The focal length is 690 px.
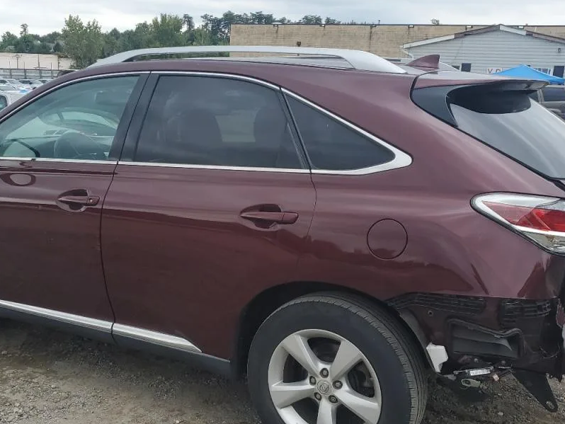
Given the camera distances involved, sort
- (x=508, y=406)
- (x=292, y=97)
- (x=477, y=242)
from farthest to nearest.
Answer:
1. (x=508, y=406)
2. (x=292, y=97)
3. (x=477, y=242)

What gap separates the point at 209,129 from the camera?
3.33 metres

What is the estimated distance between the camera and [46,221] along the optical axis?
11.8 ft

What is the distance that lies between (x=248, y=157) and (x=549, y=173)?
126 centimetres

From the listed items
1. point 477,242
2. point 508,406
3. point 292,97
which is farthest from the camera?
point 508,406

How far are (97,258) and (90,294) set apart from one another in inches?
8.8

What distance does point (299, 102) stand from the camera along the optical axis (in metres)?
3.12

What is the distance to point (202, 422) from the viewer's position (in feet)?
11.2

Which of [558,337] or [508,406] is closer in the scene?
[558,337]

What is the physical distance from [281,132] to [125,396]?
1698 millimetres

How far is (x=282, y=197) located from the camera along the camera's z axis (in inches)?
118

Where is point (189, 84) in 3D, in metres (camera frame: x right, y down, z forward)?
(-0.47, -0.63, 3.46)

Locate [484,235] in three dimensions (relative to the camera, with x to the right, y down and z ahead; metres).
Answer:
(0.75, 0.09, 2.62)

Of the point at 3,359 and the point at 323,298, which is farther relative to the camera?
the point at 3,359

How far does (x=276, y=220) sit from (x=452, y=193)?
2.41ft

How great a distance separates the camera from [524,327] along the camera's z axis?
263cm

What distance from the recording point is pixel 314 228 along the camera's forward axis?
2.88 metres

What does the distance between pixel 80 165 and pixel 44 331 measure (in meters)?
1.55

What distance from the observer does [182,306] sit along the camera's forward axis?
327 centimetres

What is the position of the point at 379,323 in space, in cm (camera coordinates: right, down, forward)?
(39, 45, 279)

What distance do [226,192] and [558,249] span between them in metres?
1.38

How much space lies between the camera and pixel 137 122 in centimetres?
350

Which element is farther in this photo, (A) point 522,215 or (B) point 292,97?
(B) point 292,97
